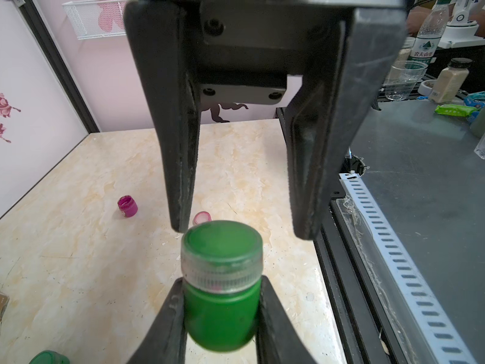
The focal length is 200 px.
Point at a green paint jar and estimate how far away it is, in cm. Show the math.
Position in the image: (220, 245)
Endpoints: (183, 286), (260, 285)
Size in the image = sqrt((260 - 183)^2 + (286 - 285)^2) = 77 px
Physical size ≈ 2.9 cm
Depth = focal length * physical size / size in the image = 200 * 2.9 / 77 = 7.5 cm
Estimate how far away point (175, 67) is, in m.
0.073
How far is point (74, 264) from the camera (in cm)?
37.3
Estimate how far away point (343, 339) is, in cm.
25.3
